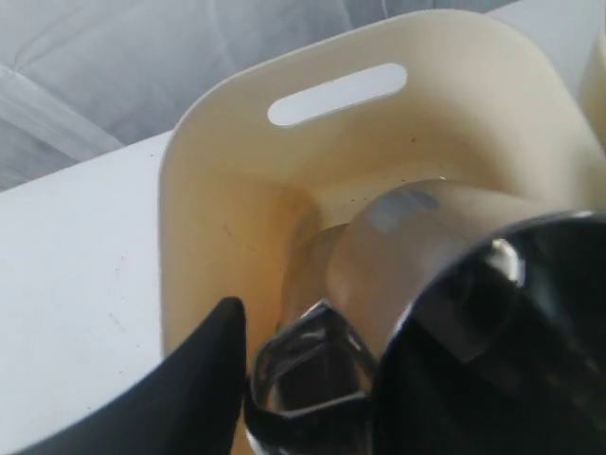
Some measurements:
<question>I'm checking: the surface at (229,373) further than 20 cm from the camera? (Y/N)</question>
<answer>N</answer>
